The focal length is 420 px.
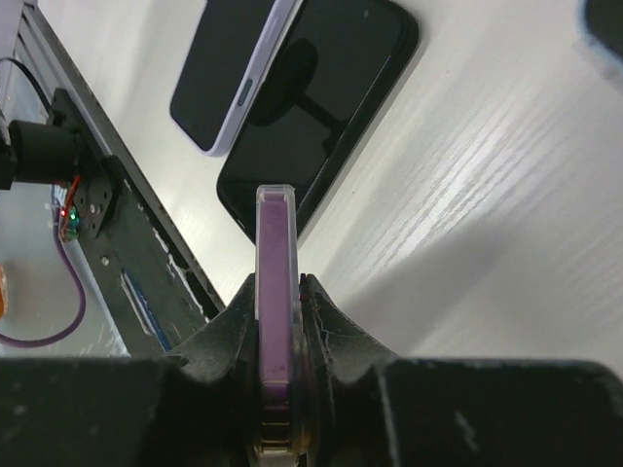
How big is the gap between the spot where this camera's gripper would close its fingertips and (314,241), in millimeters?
95

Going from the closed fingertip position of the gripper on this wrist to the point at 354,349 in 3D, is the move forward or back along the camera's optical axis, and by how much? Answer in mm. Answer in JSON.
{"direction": "back", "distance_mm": 68}

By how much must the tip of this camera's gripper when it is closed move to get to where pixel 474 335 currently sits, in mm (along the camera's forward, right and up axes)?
(38, 81, -27)

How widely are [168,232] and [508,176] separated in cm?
26.2

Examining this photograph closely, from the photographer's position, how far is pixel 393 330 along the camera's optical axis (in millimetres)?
211

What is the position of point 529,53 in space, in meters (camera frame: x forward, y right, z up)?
(0.172, 0.087, 0.072)

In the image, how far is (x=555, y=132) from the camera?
0.549ft

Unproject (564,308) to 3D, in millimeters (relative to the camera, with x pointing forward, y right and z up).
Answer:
(166, 97, -29)

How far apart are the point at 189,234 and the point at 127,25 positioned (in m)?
0.219

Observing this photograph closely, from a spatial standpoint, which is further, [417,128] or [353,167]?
[353,167]

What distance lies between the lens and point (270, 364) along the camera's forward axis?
0.095 meters

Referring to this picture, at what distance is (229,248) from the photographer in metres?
0.292

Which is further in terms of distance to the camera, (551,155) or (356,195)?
(356,195)

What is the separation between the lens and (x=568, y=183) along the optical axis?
164mm

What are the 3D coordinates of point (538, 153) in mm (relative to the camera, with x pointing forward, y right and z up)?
(171, 90, 32)

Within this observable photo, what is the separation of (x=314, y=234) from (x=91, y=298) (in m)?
0.312

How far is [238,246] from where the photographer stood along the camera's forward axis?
28.4 centimetres

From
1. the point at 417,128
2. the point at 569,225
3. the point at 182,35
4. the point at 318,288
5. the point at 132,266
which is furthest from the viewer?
the point at 132,266

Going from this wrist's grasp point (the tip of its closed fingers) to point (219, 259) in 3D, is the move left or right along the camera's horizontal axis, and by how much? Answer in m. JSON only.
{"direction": "left", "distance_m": 0.056}

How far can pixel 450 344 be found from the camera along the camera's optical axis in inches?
7.62

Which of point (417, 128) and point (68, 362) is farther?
point (417, 128)

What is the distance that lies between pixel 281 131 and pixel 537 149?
13.3 cm

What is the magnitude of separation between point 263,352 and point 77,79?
496 millimetres

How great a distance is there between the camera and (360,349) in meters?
0.081

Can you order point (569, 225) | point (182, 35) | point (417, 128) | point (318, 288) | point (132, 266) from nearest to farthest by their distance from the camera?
point (318, 288) → point (569, 225) → point (417, 128) → point (182, 35) → point (132, 266)

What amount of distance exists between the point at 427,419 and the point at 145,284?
1.204ft

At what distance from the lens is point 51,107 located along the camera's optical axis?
479mm
